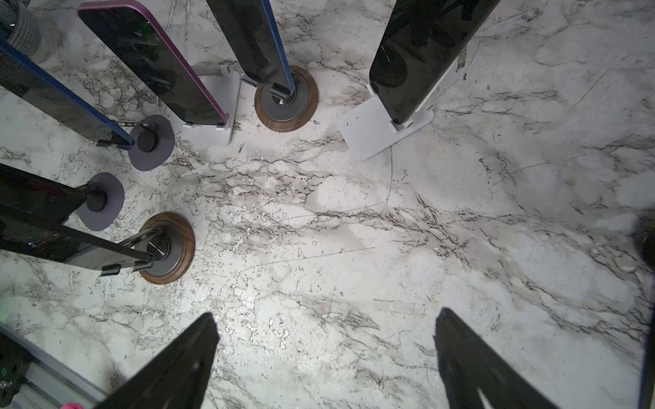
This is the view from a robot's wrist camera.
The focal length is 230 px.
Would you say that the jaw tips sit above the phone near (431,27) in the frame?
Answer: no
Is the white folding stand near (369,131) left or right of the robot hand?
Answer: right
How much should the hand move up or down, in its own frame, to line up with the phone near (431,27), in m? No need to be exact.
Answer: 0.12 meters up
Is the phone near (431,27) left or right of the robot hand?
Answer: right
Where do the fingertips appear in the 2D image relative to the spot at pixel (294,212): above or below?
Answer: below
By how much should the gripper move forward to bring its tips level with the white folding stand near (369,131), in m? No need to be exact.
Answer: 0.24 meters
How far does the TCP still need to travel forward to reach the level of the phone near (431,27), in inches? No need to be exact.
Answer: 6 inches
